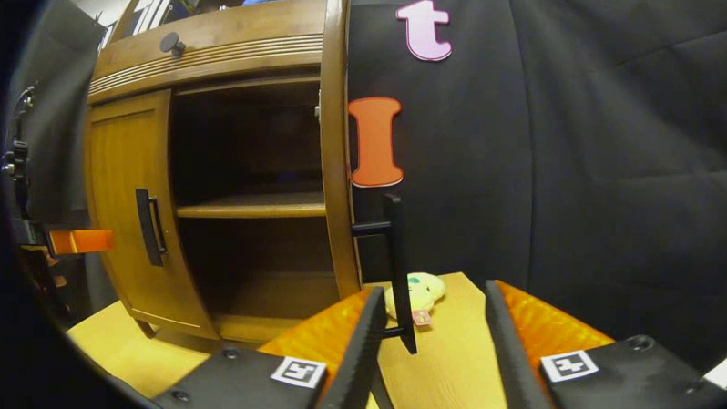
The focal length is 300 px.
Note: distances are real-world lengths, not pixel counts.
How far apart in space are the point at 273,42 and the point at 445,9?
3.036 ft

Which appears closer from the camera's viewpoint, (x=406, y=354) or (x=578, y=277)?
(x=406, y=354)

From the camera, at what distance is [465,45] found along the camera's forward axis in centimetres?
91.4

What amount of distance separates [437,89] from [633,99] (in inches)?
26.59

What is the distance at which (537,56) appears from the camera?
0.820 meters

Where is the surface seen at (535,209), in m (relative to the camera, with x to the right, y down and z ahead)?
(0.617, 0.037, 0.933)

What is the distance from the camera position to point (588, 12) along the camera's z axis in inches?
20.90

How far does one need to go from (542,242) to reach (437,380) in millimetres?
702

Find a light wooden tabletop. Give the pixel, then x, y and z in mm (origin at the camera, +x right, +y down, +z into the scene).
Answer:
(444,373), at (134, 400, 489)

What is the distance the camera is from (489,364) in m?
0.474

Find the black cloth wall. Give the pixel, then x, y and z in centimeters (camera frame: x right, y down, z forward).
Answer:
(662, 128), at (72.0, -18.0, 40.6)

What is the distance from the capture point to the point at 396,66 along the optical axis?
948mm

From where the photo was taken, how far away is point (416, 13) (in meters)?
0.893

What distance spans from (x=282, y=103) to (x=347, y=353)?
0.597m

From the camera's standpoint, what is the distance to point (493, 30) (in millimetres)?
892

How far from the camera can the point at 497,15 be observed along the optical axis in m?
0.883

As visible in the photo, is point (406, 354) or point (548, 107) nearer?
point (406, 354)

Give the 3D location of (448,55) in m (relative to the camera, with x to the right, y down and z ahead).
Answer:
(0.300, -0.633, 0.927)

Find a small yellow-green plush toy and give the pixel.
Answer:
(414, 291)
